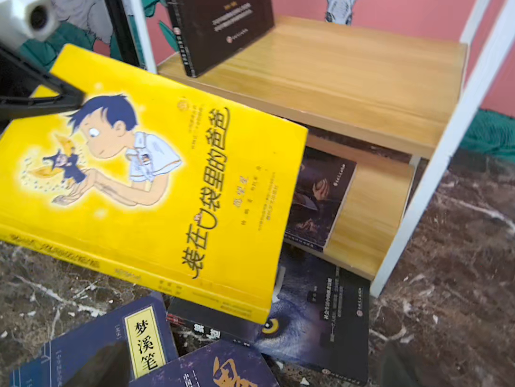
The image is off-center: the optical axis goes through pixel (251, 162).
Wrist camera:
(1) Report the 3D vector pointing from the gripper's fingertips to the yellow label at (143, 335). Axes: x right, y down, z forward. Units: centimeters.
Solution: -11.2, 10.5, 24.4
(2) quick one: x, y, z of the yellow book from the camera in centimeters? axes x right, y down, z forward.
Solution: -7.5, 0.5, 23.1
